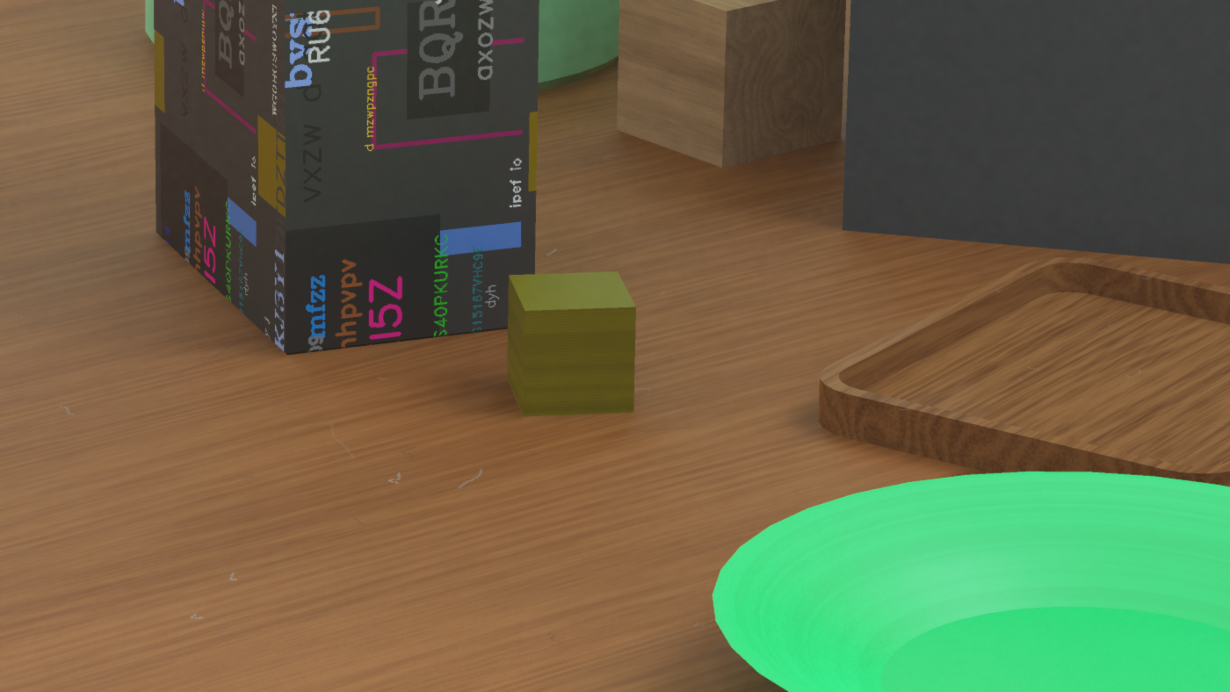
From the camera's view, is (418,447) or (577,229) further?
(577,229)

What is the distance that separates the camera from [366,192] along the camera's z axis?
1200 mm

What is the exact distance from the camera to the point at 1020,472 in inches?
44.71

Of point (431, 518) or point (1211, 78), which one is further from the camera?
point (1211, 78)

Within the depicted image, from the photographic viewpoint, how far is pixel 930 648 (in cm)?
103.2

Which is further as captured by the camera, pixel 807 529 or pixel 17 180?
pixel 17 180

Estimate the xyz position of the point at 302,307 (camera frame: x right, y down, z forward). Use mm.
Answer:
(-74, -9, 1202)

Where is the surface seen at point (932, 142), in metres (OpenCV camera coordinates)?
(0.081, -0.052, 1.293)

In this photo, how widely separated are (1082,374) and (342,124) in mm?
185

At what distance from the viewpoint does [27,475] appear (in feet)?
3.695

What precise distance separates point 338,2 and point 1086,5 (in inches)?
8.06

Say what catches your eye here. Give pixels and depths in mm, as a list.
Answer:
- block [571,343]: 1165 mm

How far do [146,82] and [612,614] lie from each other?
40.7cm

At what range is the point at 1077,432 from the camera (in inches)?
45.58

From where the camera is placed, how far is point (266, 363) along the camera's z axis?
1200 millimetres

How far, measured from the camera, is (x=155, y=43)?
1.273 m

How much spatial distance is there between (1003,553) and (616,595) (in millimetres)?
82

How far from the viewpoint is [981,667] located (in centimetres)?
102.3
